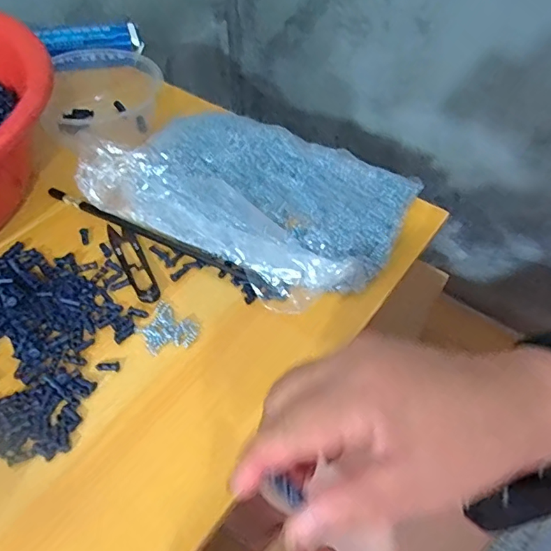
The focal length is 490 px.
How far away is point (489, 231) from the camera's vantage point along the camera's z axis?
2.670 feet

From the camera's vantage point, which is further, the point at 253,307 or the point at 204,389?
the point at 253,307

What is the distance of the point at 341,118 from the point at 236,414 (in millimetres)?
661

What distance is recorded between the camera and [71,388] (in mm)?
329

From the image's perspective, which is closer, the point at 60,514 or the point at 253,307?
the point at 60,514

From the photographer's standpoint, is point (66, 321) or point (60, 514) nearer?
point (60, 514)

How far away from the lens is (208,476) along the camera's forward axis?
301 millimetres

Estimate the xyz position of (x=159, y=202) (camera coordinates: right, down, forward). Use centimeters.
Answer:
(-9.8, -6.2, 40.9)

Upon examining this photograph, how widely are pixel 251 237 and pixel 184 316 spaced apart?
8.5cm

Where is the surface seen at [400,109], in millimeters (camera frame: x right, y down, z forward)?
(199, -266, 777)

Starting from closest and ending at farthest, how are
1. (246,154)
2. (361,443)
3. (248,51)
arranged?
1. (361,443)
2. (246,154)
3. (248,51)

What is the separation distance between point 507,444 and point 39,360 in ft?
0.970

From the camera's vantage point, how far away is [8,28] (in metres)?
0.423

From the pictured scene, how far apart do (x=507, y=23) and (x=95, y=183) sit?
0.546 metres

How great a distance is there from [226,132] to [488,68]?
1.385ft

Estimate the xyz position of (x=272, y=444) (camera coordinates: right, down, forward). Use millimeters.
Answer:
(-1, 68, 196)

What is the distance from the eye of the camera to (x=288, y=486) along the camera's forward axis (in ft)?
0.677

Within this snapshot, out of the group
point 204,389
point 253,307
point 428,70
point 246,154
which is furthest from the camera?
point 428,70

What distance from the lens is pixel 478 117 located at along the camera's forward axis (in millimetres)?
713

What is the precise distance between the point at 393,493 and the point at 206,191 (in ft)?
0.996

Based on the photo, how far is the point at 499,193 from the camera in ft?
2.496

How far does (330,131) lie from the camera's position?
34.64 inches

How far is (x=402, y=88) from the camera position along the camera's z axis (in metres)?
0.754
